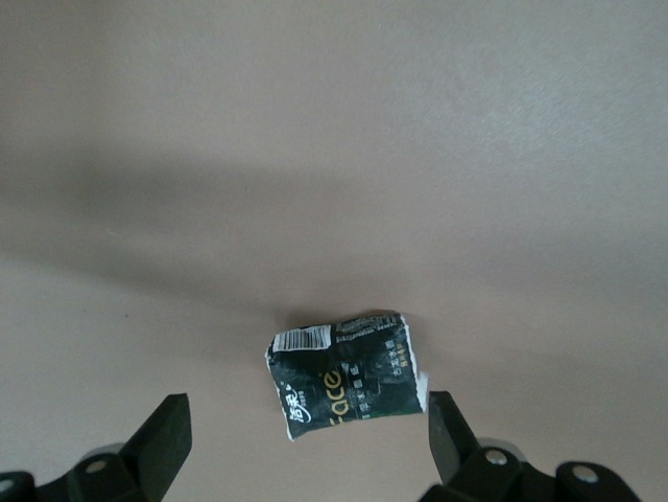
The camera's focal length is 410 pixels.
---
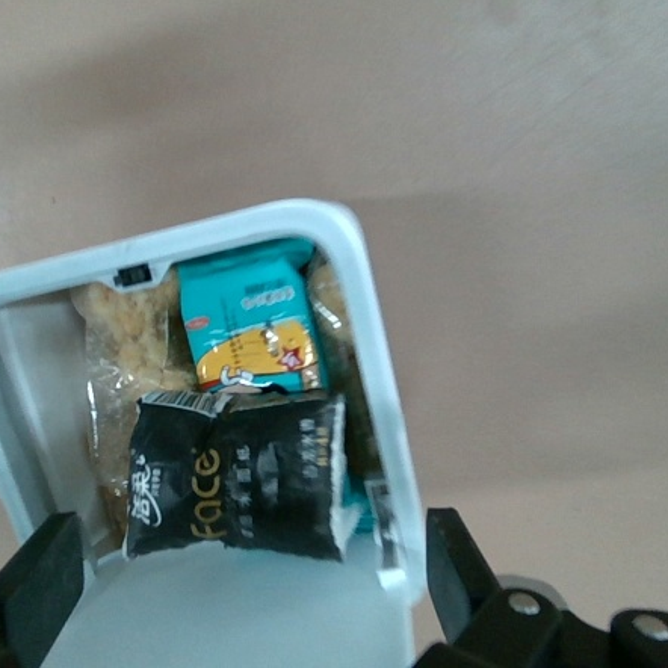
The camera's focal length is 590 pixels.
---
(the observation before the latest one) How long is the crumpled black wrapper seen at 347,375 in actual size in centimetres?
6.9
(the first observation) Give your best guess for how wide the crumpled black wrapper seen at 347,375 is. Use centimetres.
4.9
